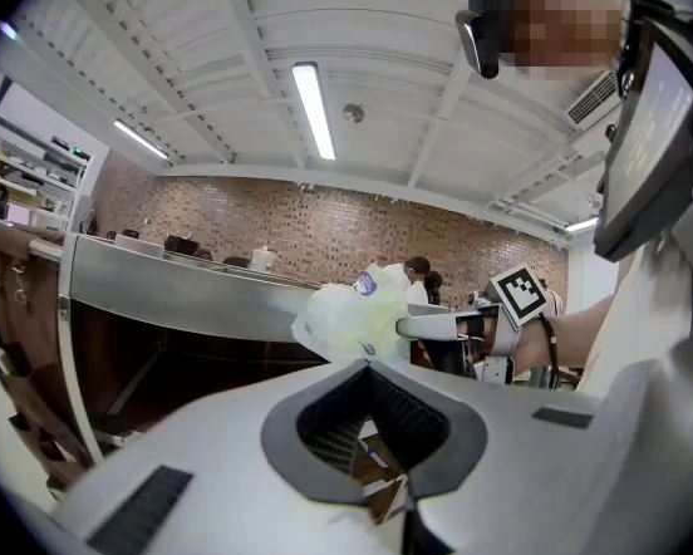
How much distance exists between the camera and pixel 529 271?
0.177 metres

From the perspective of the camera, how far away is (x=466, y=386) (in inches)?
2.83

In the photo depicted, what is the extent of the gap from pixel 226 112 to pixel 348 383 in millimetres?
2607

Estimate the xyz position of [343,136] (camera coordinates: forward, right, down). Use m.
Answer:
(1.774, -0.044, -1.542)

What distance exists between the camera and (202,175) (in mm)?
2183

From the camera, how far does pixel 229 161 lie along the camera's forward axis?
2196 mm

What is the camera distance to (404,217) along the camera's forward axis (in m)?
2.238

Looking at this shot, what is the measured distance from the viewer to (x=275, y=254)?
84.43 inches

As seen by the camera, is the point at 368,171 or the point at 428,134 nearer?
the point at 428,134

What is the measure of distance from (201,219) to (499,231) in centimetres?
420.0

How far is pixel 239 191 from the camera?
2198mm

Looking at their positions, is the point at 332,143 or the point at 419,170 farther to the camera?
the point at 419,170

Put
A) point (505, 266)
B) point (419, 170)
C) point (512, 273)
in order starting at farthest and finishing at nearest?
point (505, 266) > point (419, 170) > point (512, 273)

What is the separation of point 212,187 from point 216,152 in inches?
19.10

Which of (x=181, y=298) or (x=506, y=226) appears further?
(x=506, y=226)

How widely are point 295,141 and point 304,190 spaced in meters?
0.597

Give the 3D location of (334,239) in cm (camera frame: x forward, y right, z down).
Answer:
(218.1, -14.0, -44.7)

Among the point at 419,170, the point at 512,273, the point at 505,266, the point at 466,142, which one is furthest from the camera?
the point at 505,266

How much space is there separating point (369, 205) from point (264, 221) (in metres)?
1.315

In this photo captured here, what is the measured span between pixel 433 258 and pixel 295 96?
2.258 m

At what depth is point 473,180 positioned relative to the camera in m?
1.934

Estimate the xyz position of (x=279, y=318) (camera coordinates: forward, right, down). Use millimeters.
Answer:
(246, -90, 55)

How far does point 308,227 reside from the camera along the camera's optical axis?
85.93 inches
